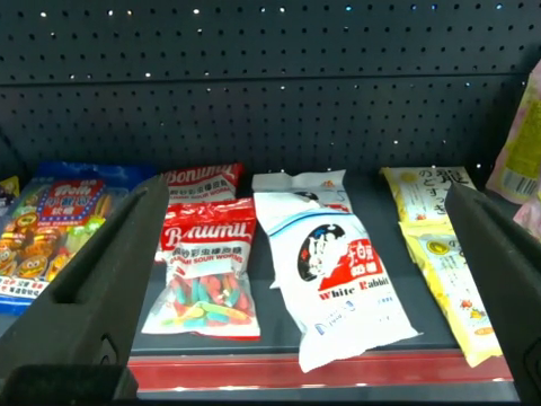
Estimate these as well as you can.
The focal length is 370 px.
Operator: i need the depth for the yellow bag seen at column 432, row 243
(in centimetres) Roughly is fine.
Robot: about 48 cm
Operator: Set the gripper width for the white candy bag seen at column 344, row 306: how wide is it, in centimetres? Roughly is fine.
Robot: about 12 cm
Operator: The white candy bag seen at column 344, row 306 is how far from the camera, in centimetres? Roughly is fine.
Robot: about 39 cm
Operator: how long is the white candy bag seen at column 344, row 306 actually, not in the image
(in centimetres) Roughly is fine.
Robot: about 18 cm
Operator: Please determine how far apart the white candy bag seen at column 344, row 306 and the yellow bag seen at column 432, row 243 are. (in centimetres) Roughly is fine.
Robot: about 16 cm
